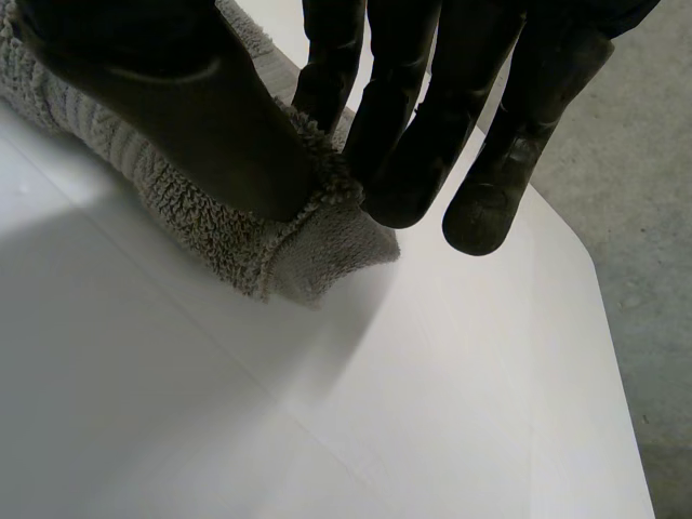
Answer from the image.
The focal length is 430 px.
Give me the depth of the spot at (x=652, y=83).
0.492m
Would the spot at (x=119, y=491) be more than 0.04m from the camera in this shot? Answer yes or no.
Yes
Which is farther from the spot the photo was taken from, the spot at (x=496, y=399) or the spot at (x=208, y=491)?
The spot at (x=496, y=399)
is the spot at (x=621, y=89) further away than 0.3m from cam
Answer yes or no.
Yes
For the spot at (x=390, y=468) and the spot at (x=321, y=496), which is farther from the camera?
The spot at (x=390, y=468)
Please give distance of the spot at (x=652, y=83) from the spot at (x=621, y=89).
0.031m
Find the real distance, not the image one, between the spot at (x=390, y=468) and the spot at (x=321, y=496).
0.036m
